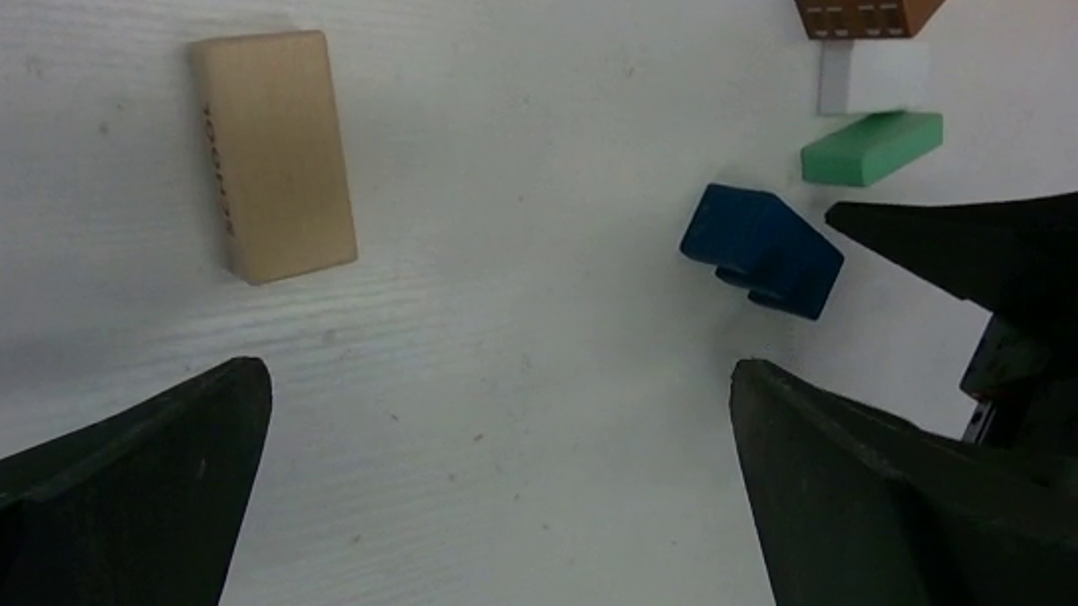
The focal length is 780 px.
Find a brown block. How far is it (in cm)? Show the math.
Position in the image: (269, 102)
Opposite edges: (256, 37), (301, 273)
Span in pixels = √((301 − 256)² + (273 − 37)²) = 240 px
Actual span ≈ 5.8 cm
Depth = focal length × actual span / span in pixels = 780 × 5.8 / 240 = 18.9 cm
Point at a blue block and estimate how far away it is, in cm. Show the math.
Position in the image: (763, 249)
Opposite edges: (739, 287), (791, 209)
Span in pixels = √((791 − 739)² + (287 − 209)²) = 94 px
Actual span ≈ 3.4 cm
Depth = focal length × actual span / span in pixels = 780 × 3.4 / 94 = 28.2 cm
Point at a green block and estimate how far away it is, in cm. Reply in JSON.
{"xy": [864, 151], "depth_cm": 31.5}
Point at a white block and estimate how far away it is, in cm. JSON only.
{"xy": [872, 76], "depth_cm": 32.5}
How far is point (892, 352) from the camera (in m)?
0.407
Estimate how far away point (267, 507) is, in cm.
21.9
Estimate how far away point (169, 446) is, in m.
0.109
